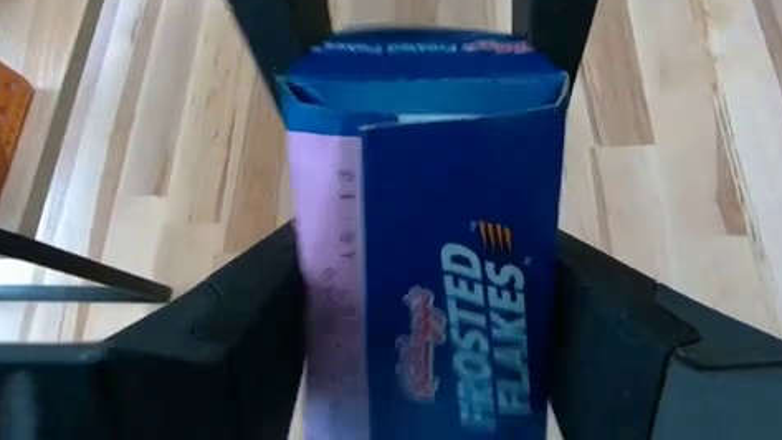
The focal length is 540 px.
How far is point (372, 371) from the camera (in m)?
0.08
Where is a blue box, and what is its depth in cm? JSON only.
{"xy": [425, 110], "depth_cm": 6.9}
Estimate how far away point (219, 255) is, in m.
0.39
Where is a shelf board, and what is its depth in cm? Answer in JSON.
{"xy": [28, 23], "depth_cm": 30.3}
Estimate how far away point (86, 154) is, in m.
0.44
